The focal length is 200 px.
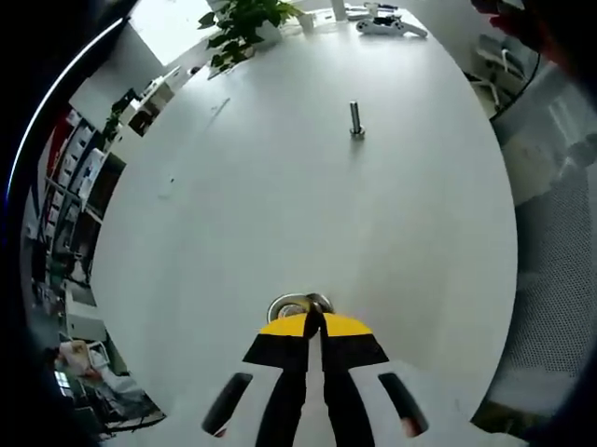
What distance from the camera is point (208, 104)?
0.41 metres

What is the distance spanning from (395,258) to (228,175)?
9.85 inches

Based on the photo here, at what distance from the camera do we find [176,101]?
0.56 metres

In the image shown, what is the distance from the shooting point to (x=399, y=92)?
0.807 feet

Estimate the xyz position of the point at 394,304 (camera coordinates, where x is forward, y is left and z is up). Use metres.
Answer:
(0.160, -0.075, -0.070)

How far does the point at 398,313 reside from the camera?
0.16 meters

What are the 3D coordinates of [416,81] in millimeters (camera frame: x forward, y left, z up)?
(249, -192, 268)

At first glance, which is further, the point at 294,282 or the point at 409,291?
the point at 294,282

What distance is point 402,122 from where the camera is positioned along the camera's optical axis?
0.732 ft

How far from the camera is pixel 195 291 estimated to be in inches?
8.63

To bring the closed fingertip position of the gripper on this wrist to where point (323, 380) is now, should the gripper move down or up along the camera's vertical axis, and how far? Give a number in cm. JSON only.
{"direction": "down", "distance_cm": 9.9}

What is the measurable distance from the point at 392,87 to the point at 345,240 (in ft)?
0.92

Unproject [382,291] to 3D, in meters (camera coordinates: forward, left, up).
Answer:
(0.167, -0.065, -0.059)

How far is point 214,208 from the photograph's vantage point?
256 mm

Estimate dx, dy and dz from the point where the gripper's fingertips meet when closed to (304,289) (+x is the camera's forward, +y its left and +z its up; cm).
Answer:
(6.2, 0.4, -1.0)

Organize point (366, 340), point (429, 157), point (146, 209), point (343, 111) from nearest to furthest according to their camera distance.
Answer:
point (366, 340) → point (429, 157) → point (343, 111) → point (146, 209)

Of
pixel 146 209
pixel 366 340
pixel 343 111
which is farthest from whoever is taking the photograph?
pixel 146 209

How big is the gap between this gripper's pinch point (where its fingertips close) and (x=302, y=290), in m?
0.06

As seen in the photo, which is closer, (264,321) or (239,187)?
(264,321)

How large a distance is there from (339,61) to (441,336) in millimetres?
514

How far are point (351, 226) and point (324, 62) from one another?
0.40 m

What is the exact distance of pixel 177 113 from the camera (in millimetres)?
483

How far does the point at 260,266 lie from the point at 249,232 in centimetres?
4.5

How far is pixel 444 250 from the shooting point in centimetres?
16.2

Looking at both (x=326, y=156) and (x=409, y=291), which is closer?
(x=409, y=291)

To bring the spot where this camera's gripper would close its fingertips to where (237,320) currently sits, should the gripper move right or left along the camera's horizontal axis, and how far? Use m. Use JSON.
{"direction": "left", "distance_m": 0.081}

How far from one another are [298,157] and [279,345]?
0.725 ft
